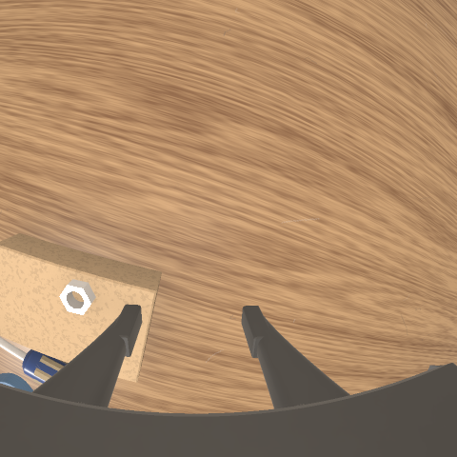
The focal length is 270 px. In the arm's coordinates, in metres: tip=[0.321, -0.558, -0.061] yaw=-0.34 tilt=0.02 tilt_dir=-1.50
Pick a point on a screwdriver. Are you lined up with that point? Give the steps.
Screwdriver: pixel (31, 360)
Spot straight below the gripper: (191, 288)
Offset right in the picture ≈ -0.095 m
Offset up in the picture ≈ -0.045 m
Picture right, in the arm's axes = (cos(yaw), sin(yaw)) = (cos(-0.34), sin(-0.34)) = (0.943, -0.333)
Picture up, in the arm's axes = (-sin(yaw), cos(yaw)) = (0.333, 0.943)
Move = offset right × picture right + offset up × picture up = -0.095 × (0.943, -0.333) + (-0.045) × (0.333, 0.943) = (-0.105, -0.011) m
Target = tip + move = (0.321, -0.558) + (-0.105, -0.011) = (0.216, -0.569) m
Length of the move = √((-0.105)² + (-0.011)²) = 0.106 m
Lined up (within 0.02 m)? 0.106 ≥ 0.02, so no
